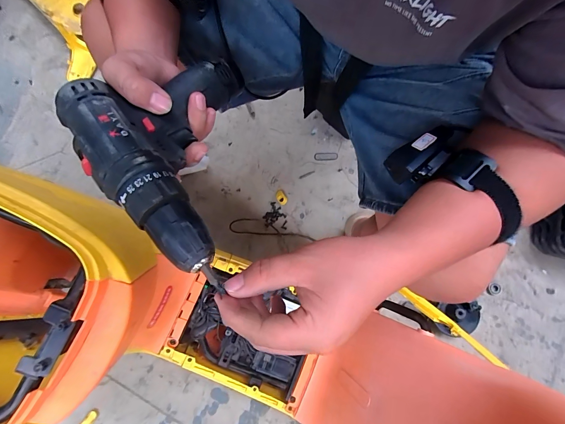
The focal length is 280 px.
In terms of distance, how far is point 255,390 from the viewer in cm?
63.5

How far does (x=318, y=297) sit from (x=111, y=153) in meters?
0.181

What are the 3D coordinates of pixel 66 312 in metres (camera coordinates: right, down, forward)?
(-0.231, 0.107, 0.303)

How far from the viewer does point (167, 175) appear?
216 mm

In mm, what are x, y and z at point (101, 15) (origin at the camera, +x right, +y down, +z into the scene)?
(-244, -265, 378)

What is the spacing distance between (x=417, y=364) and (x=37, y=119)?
123.0 cm

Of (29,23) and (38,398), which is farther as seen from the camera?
(29,23)

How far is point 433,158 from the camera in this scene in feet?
0.927

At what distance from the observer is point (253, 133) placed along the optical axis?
87.0cm

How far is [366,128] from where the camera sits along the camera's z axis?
439 millimetres

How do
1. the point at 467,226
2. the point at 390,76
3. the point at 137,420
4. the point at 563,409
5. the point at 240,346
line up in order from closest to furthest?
1. the point at 467,226
2. the point at 563,409
3. the point at 390,76
4. the point at 240,346
5. the point at 137,420

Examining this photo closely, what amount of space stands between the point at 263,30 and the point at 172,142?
27.8cm

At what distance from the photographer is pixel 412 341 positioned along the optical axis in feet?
1.644

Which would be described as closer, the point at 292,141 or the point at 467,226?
the point at 467,226

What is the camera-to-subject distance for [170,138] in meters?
0.252

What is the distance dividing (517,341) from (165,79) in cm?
101.5

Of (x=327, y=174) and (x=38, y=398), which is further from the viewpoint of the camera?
(x=327, y=174)

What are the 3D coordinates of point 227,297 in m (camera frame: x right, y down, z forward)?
(-0.040, 0.062, 0.207)

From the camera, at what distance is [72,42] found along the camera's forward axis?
90.0 centimetres

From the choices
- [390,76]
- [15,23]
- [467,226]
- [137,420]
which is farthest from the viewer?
[15,23]

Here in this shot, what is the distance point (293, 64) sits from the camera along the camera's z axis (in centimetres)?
47.1

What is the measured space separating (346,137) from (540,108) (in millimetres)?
658

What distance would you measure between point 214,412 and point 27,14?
1.406 metres
